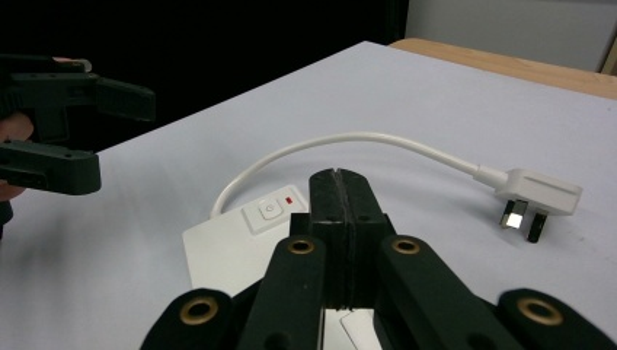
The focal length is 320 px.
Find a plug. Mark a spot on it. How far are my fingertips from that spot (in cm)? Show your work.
Where the fingertips would meet: at (333, 193), depth: about 11.2 cm
Plug: at (534, 191), depth: about 17.8 cm
Ahead = object depth - fingertip depth = 17.8 - 11.2 = 6.6 cm
Right of the fingertips: about 12.0 cm
Down from the fingertips: about 0.3 cm
Total distance = sqrt(ahead^2 + right^2 + down^2) = sqrt(6.6^2 + 12.0^2 + 0.3^2) = 13.7 cm
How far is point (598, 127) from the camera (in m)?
0.26
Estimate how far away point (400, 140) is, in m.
0.22
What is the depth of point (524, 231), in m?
0.19
